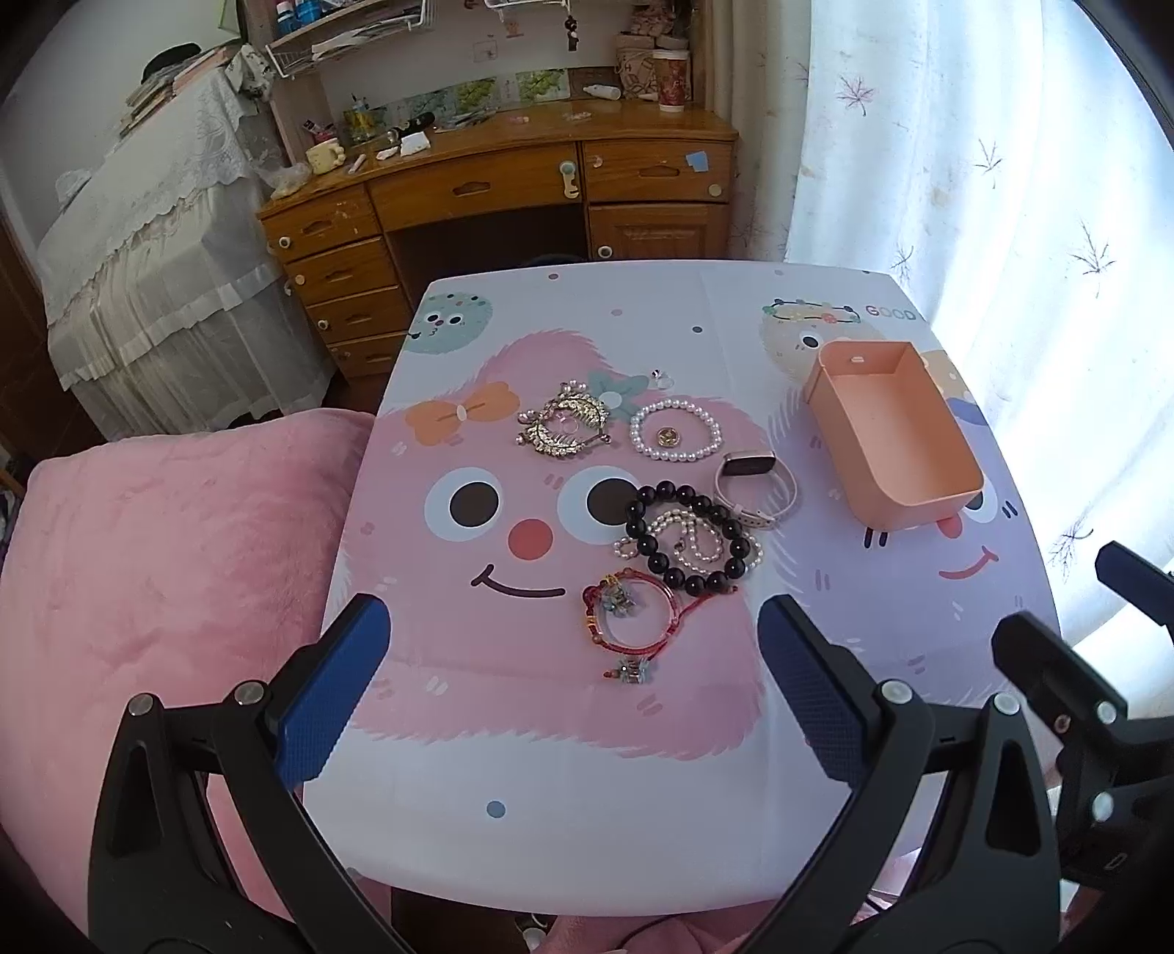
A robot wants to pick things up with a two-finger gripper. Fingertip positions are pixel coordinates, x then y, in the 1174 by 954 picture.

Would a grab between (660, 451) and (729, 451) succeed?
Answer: No

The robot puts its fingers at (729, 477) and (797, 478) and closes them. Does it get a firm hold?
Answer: No

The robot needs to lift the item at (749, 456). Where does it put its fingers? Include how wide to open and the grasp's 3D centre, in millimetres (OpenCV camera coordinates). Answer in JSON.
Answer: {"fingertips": [[710, 470], [777, 467]], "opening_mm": 59, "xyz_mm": [138, 7, 351]}

